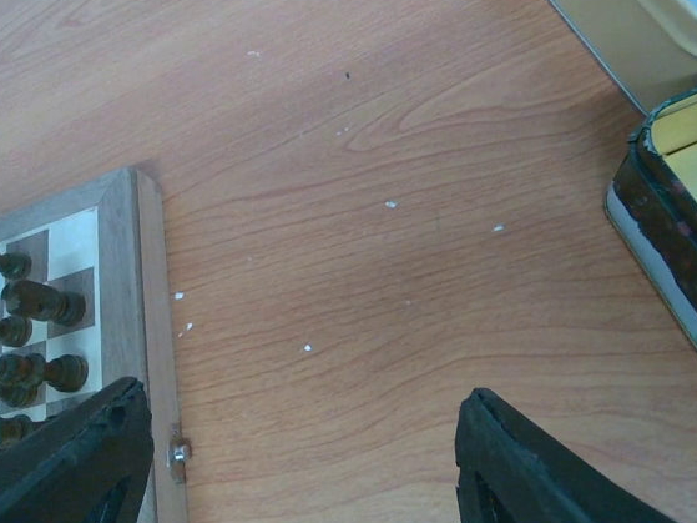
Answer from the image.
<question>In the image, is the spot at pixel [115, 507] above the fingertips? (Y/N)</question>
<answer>N.</answer>
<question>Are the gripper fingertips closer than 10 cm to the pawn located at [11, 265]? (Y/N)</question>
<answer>N</answer>
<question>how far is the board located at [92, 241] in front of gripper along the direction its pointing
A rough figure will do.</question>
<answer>Approximately 15 cm.</answer>
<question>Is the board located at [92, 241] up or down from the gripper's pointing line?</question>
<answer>The gripper should go down.</answer>
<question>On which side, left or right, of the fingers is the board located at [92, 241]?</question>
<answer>Left, no doubt.</answer>
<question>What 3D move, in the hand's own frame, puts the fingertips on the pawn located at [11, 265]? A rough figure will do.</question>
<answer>It's 15 cm to the left, 6 cm down and 14 cm forward in the gripper's frame.</answer>
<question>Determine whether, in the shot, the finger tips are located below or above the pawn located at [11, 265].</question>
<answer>In the shot, the finger tips are below the pawn located at [11, 265].</answer>
